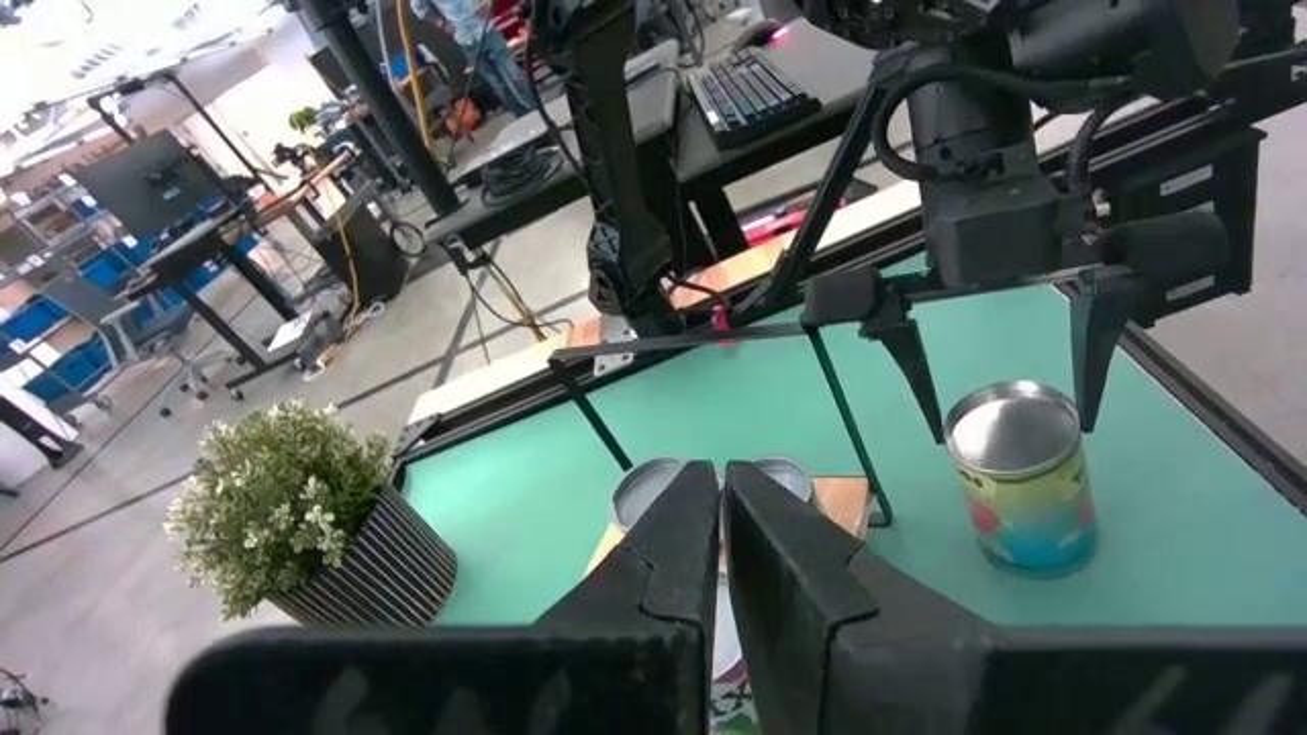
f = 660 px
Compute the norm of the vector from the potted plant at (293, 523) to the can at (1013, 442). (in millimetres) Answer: 494 millimetres.
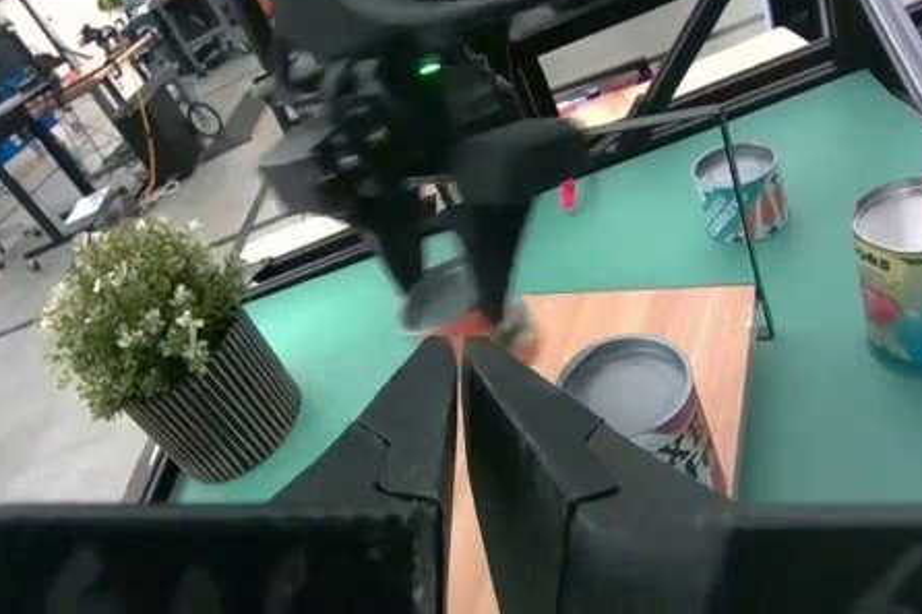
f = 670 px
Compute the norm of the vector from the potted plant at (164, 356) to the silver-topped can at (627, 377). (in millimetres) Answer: 353 millimetres.
